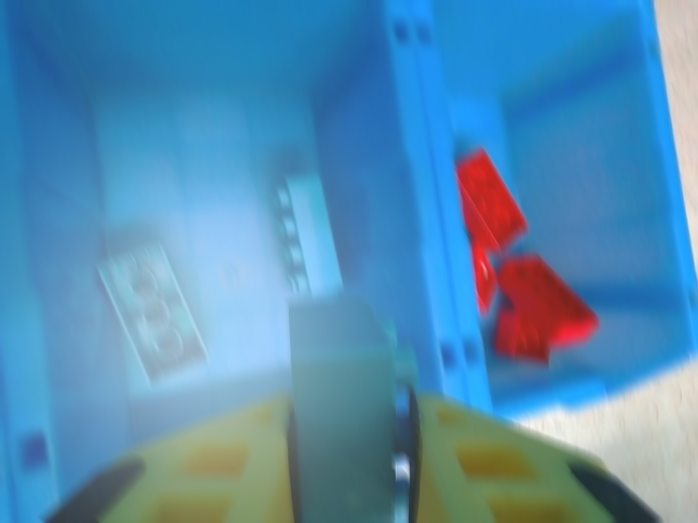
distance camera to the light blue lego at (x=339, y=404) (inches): 3
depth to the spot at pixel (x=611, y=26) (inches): 9
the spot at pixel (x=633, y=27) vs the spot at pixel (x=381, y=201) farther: spot at pixel (x=633, y=27)
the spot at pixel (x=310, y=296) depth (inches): 10
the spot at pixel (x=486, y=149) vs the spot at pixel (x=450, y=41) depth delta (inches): 3
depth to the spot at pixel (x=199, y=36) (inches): 8
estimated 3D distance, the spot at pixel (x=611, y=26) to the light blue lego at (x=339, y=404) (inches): 10
